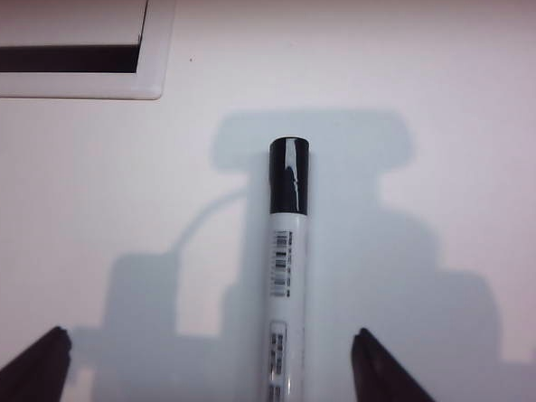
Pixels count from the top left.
the barrel at pixel 283,276 left/right of gripper: Right
jaw tips to the barrel at pixel 283,276 forward along the gripper's pointing direction: 5.1 cm
